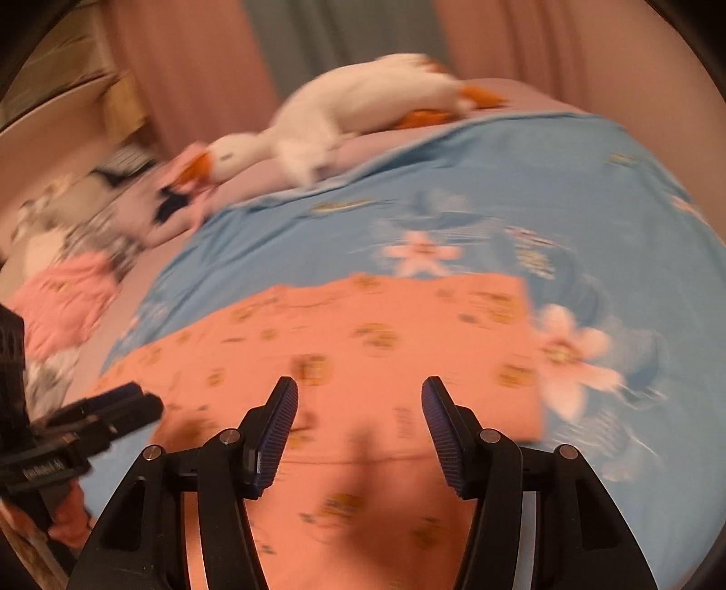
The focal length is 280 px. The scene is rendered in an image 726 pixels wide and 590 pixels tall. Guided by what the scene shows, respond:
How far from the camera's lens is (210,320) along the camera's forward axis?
35.2 cm

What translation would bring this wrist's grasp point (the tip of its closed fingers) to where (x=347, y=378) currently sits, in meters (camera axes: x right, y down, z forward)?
(-0.014, 0.018, 0.098)

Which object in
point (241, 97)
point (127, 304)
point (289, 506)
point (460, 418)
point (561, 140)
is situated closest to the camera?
point (460, 418)

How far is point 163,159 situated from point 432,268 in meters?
1.822

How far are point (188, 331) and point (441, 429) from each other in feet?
1.276

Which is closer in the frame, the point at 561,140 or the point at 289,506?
the point at 289,506

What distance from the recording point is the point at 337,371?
0.774 ft

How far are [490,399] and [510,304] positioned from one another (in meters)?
0.089

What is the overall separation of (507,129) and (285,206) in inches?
19.54

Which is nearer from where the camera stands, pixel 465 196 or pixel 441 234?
pixel 441 234

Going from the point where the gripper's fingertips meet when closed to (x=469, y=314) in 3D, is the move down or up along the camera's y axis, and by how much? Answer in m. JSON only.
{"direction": "up", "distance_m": 0.035}

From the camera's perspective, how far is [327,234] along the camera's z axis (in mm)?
414

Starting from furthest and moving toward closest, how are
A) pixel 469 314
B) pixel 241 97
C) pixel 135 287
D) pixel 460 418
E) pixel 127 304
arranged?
pixel 241 97, pixel 135 287, pixel 127 304, pixel 469 314, pixel 460 418

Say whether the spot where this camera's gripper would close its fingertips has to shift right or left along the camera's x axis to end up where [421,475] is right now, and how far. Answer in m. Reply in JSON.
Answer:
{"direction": "right", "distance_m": 0.038}

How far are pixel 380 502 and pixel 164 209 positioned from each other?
0.959 meters

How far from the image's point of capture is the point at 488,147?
432 millimetres

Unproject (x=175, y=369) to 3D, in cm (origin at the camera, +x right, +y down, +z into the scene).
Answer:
(-24.9, 7.6, 30.8)

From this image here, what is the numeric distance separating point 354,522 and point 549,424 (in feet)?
0.491

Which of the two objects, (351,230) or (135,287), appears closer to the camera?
(351,230)

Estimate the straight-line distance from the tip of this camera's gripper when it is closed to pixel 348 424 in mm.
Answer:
86

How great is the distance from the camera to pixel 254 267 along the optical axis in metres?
0.413

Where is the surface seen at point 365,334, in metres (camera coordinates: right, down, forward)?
(0.002, 0.020, 0.252)

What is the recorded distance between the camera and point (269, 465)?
70mm

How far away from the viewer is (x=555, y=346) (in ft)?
0.626

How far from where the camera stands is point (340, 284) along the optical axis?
12.52 inches

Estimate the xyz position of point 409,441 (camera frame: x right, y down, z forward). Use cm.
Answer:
(3.2, 9.0, 17.8)

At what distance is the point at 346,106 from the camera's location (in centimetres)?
51.5
